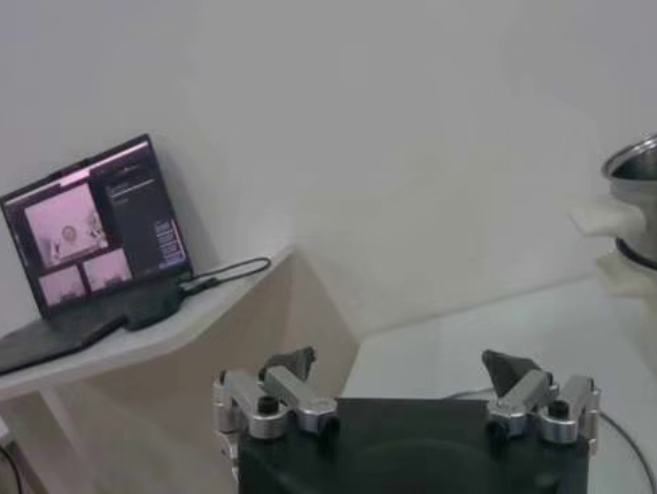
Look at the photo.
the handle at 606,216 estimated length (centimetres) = 6.3
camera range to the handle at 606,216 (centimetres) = 36.4
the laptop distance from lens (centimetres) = 77.6
